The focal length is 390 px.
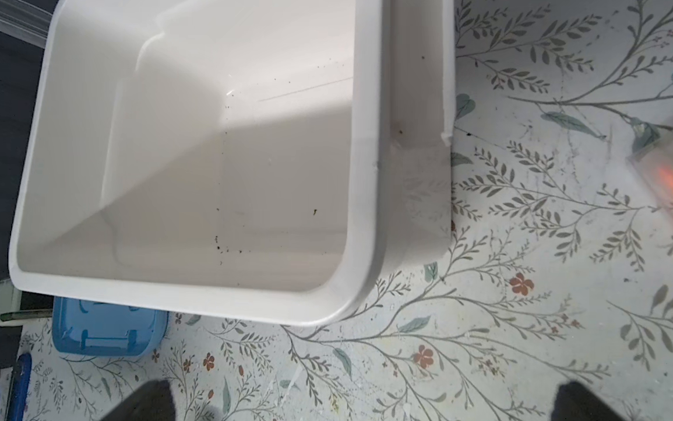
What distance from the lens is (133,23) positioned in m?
0.365

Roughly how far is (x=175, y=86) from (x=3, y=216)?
0.502 m

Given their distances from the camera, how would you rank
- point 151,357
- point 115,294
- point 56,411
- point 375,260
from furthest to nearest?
point 56,411 → point 151,357 → point 115,294 → point 375,260

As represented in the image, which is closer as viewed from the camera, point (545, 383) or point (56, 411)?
point (545, 383)

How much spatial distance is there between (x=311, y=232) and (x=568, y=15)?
0.271m

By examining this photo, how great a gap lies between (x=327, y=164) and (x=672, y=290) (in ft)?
0.892

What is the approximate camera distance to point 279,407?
0.377 metres

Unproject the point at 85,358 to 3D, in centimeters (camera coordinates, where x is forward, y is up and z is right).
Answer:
(57.1, -18.5, -33.6)

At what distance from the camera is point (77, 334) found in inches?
22.94

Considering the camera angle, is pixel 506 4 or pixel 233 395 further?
pixel 233 395

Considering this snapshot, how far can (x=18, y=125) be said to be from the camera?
28.34 inches

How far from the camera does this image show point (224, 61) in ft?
1.359

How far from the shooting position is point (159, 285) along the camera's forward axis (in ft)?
0.712

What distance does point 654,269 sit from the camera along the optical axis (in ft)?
0.744

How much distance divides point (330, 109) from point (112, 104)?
0.666 feet

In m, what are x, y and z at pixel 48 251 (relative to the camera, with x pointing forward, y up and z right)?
(0.334, -0.029, -0.229)

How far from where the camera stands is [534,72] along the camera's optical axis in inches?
10.91

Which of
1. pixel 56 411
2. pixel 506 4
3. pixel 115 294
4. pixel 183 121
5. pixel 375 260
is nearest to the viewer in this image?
pixel 375 260

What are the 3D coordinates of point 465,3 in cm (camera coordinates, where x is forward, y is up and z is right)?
(31.4, 16.4, 10.9)

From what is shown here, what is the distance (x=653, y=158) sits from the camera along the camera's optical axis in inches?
8.60

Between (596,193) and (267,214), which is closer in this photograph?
(596,193)

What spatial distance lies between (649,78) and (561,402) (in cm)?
23.9

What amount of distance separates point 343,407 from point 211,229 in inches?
9.14
